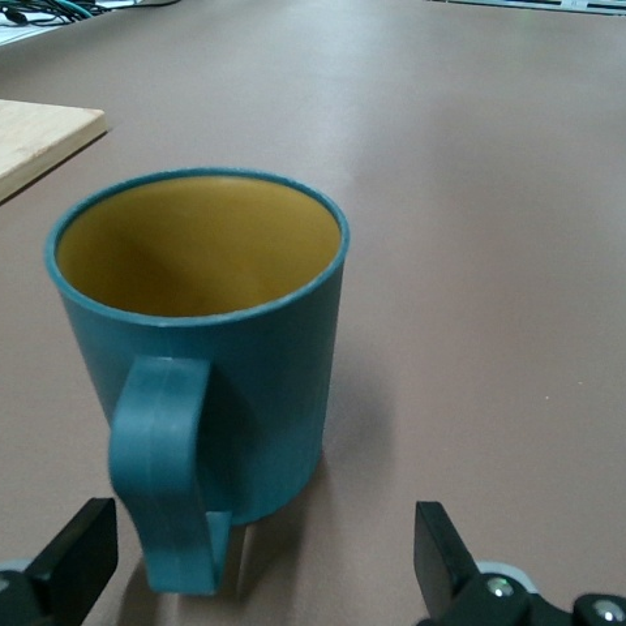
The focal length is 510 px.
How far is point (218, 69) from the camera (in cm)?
61.4
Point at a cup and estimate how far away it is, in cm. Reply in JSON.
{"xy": [196, 277], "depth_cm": 17.9}
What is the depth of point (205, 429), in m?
0.130
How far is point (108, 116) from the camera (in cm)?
47.2
